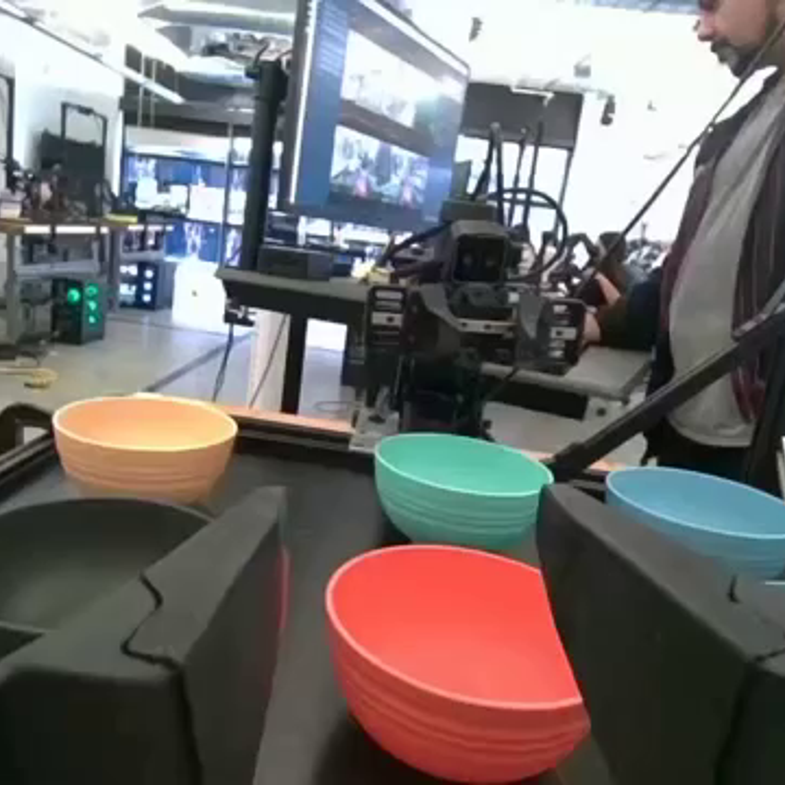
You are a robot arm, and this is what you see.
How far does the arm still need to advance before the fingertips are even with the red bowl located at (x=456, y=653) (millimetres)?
about 236 mm

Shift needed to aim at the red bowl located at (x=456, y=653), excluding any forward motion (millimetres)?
right 49 mm, down 221 mm

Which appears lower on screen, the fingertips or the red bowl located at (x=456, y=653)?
the red bowl located at (x=456, y=653)

